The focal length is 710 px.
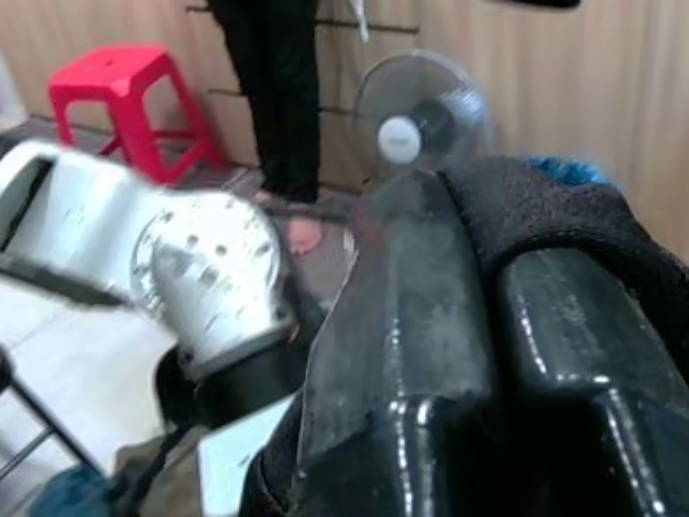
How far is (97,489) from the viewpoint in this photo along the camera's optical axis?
48.02 inches

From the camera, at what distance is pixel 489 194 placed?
0.079 metres

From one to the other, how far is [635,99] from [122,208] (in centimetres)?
121.7

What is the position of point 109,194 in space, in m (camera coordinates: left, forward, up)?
(0.095, 0.301, 0.027)

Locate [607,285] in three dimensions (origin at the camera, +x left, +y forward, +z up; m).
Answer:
(-0.025, 0.067, -0.003)

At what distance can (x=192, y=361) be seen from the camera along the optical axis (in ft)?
0.936

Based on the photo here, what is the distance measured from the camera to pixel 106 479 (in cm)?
124.3

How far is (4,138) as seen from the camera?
30.7 centimetres

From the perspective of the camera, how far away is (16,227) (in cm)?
29.8

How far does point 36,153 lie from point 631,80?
1.218m

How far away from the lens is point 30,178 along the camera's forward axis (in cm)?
29.7

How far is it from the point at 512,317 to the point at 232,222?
0.236 metres

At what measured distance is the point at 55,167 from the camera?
0.989ft

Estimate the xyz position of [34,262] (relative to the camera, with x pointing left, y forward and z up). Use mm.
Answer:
(123, 298, -1)

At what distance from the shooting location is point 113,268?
0.980 ft

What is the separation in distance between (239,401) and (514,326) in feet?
0.719

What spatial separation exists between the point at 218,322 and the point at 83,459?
1121mm

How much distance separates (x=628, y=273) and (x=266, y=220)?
235 millimetres
